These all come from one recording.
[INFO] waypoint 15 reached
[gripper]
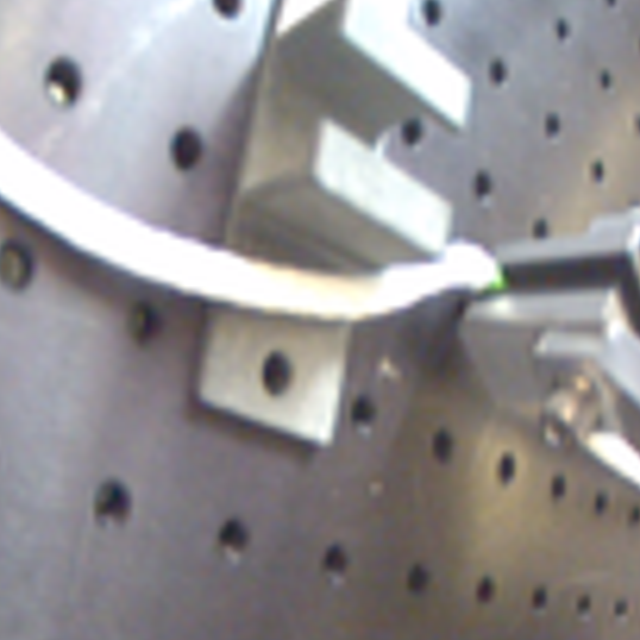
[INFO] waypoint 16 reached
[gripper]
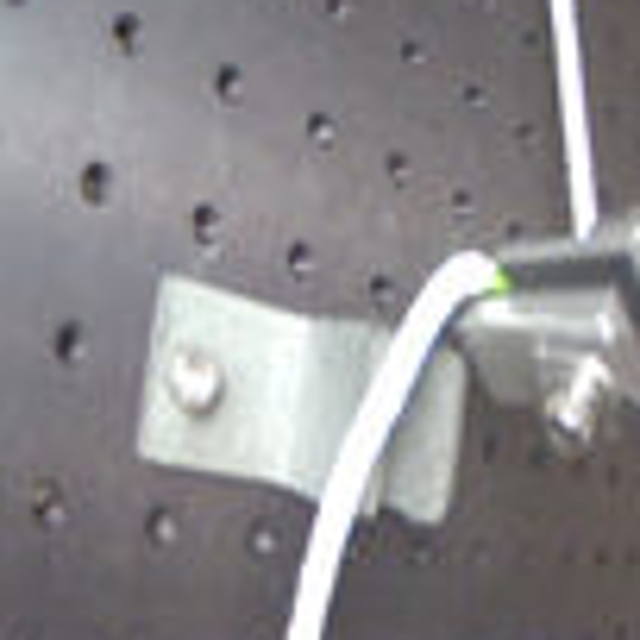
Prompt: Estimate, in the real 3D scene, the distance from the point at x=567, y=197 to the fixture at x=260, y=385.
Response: 12.1 cm

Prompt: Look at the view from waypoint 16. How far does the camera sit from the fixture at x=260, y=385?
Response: 13.9 cm

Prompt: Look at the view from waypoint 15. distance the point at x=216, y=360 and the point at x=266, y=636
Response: 4.3 cm

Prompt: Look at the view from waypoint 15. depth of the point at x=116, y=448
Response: 10.6 cm

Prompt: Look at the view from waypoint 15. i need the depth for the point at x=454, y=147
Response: 15.0 cm

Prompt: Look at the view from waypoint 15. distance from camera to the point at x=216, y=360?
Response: 11.2 cm

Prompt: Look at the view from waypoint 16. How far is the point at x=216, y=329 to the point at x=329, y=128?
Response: 4.6 cm

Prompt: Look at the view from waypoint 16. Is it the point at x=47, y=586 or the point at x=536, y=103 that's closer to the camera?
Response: the point at x=47, y=586

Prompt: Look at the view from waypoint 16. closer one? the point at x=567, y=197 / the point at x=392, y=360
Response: the point at x=392, y=360

